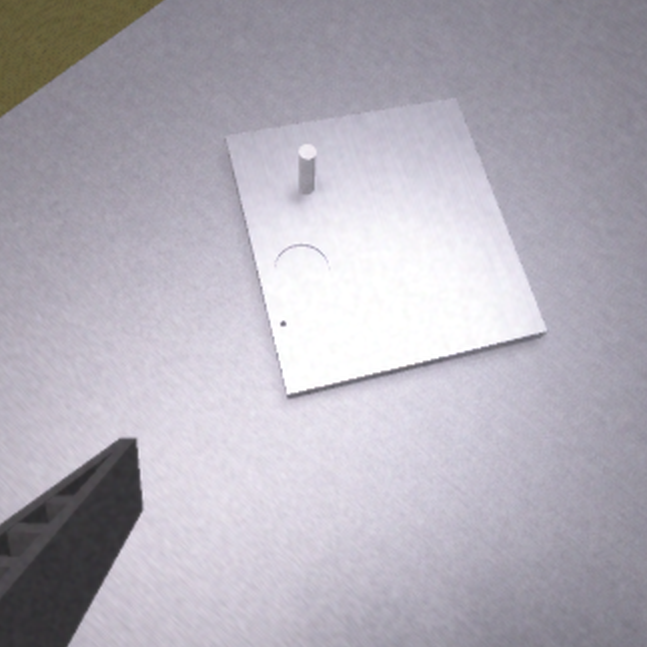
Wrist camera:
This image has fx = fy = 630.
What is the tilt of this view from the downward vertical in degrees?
Roughly 21 degrees
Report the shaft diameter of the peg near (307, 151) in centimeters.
Roughly 1.0 centimetres
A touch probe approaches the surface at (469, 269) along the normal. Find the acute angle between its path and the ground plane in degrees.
Roughly 90 degrees
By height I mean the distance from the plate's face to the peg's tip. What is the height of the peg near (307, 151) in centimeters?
Roughly 3.9 centimetres
